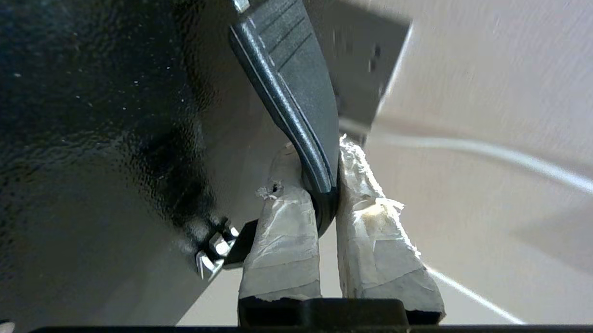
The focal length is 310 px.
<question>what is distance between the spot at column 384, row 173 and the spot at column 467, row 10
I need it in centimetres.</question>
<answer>about 22.6 centimetres</answer>
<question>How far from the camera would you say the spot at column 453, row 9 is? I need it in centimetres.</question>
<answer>about 25.8 centimetres</answer>
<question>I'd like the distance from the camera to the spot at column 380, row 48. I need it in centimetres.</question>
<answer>about 31.2 centimetres</answer>
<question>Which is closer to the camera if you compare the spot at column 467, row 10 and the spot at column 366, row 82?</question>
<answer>the spot at column 467, row 10</answer>
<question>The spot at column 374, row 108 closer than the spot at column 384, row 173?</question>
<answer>yes</answer>
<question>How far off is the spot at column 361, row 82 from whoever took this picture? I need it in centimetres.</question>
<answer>about 34.9 centimetres</answer>
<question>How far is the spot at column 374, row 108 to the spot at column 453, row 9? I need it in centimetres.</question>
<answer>about 13.1 centimetres</answer>
